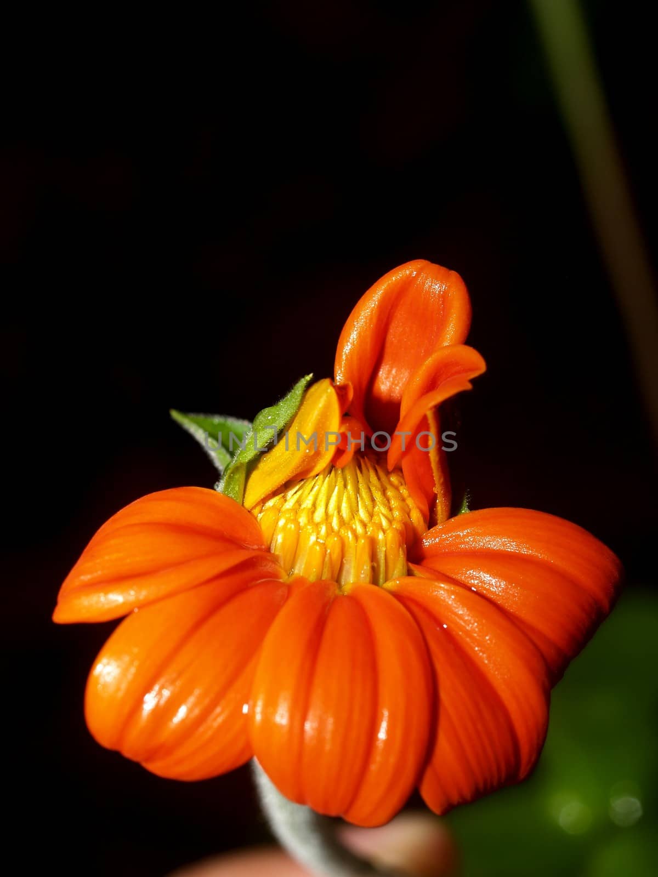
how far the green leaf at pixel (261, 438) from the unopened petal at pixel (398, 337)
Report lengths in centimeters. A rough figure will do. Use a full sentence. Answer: The 3D distance between the green leaf at pixel (261, 438) and the unopened petal at pixel (398, 337) comes to 2 cm.
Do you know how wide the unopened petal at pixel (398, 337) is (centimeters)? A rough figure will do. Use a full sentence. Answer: The breadth of the unopened petal at pixel (398, 337) is about 1 cm.
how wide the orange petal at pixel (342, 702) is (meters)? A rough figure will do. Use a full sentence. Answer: The true width of the orange petal at pixel (342, 702) is 0.02 m.
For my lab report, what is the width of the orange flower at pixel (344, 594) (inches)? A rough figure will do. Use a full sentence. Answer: A gripper closing on the orange flower at pixel (344, 594) needs an opening of about 2 in.
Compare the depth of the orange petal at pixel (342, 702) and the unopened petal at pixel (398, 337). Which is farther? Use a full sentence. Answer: Between the orange petal at pixel (342, 702) and the unopened petal at pixel (398, 337), the greater distance from the camera belongs to the unopened petal.
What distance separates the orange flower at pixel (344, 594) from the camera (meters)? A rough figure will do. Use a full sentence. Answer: The z-distance from the camera to the orange flower at pixel (344, 594) is 0.13 m.
